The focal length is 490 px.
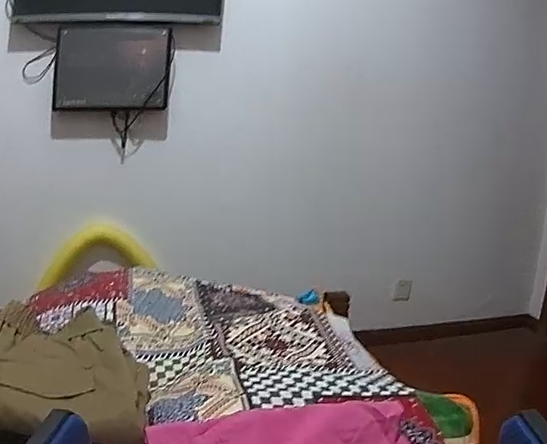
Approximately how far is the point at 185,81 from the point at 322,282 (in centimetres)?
94.9

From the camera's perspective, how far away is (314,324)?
34.45 inches

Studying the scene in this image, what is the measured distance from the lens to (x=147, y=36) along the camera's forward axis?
1519 millimetres

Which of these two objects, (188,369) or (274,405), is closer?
(274,405)

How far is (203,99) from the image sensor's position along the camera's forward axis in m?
1.686

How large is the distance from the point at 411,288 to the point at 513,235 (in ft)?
2.078

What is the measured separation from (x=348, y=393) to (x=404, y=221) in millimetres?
1481

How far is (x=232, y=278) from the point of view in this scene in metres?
1.858

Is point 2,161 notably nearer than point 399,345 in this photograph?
Yes

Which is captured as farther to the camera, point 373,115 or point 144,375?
point 373,115

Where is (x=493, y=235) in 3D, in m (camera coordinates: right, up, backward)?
(1.048, -0.046, -2.190)

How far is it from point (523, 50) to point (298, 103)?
117.4 centimetres

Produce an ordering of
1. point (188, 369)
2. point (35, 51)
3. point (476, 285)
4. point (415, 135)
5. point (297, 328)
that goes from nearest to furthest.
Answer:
point (188, 369), point (297, 328), point (35, 51), point (415, 135), point (476, 285)

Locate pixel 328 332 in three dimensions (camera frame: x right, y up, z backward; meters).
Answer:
(0.097, -0.195, -0.857)

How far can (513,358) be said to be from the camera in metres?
1.999

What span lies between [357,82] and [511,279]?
1.293 metres

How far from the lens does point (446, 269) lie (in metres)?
2.151

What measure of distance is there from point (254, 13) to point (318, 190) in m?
0.713

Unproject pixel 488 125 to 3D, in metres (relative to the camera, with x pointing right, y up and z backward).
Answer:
(0.958, 0.455, -2.051)

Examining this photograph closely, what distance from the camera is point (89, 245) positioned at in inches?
65.45

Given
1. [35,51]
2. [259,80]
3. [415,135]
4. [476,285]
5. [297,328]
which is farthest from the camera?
[476,285]

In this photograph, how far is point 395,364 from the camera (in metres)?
1.940

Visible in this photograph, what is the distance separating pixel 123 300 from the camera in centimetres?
91.1
